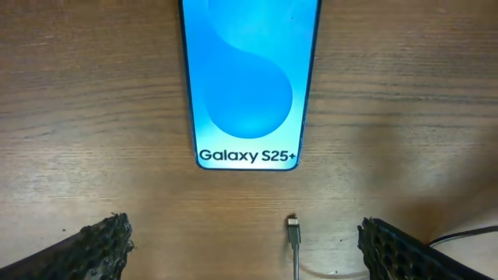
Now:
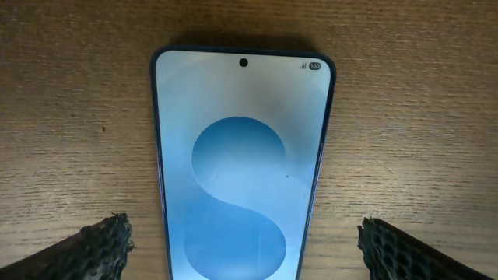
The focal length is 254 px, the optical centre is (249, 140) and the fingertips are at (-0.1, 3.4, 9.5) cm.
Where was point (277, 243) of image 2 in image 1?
[283, 91]
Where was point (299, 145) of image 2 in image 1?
out of view
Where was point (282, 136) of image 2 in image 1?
out of view
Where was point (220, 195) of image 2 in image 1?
[234, 41]
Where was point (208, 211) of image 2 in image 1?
[224, 61]
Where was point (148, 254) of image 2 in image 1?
[172, 115]
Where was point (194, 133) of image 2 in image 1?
out of view
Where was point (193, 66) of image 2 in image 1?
out of view
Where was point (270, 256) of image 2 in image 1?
[277, 104]
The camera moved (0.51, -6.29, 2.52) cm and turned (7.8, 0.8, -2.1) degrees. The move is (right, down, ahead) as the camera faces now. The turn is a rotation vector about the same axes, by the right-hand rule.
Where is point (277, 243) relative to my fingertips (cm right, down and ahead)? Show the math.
Same point in image 1: (283, 91)
Lens distortion: small
Without the rotation = (283, 91) rotated by (-7.8, -0.8, 2.1) degrees = (280, 127)
Disparity in y = 127 - 243 = -116 px
Pixels from centre = 127 - 140 = -13 px
Depth = (focal length * move down - pixels from centre * move ahead) / disparity = (254 * (-6.29) - (-13) * 2.52) / (-116) = (-1597.66 - (-32.76)) / (-116) = -1564.9 / (-116) = 13.5 cm
Right of the camera = (x - centre x) * depth / focal length = (277 - 249) * 13.5 / 254 = 1.5 cm
Down from the camera = (y - centre y) * depth / focal length = (243 - 140) * 13.5 / 254 = 5.5 cm
From the fingertips = (right, down, depth) - fingertips = (1.5, 5.5, 13.5) - (-0.1, 3.4, 9.5) = (1.6, 2.1, 4.0) cm
Is that point where the fingertips would close? no
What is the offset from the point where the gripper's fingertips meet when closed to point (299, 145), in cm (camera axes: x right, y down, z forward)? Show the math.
Same point in image 1: out of view, so can't triangulate
Depth ≈ 11.4 cm
Right of the camera = (x - centre x) * depth / focal length = (299 - 249) * 11.4 / 254 = 2.2 cm
Down from the camera = (y - centre y) * depth / focal length = (145 - 140) * 11.4 / 254 = 0.2 cm
From the fingertips = (right, down, depth) - fingertips = (2.2, 0.2, 11.4) - (-0.1, 3.4, 9.5) = (2.3, -3.2, 1.9) cm
Is that point where the fingertips would close? no
